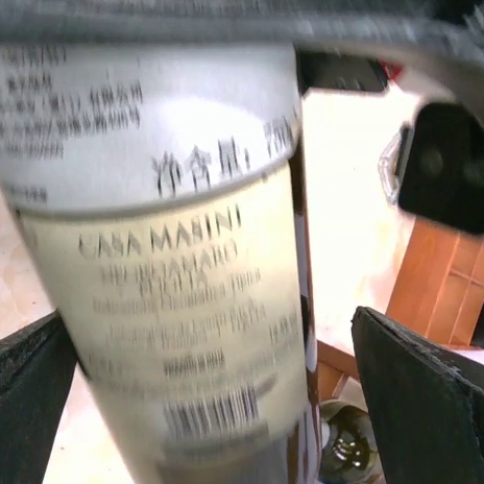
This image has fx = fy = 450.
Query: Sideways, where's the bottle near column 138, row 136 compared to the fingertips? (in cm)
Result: 1.1 cm left.
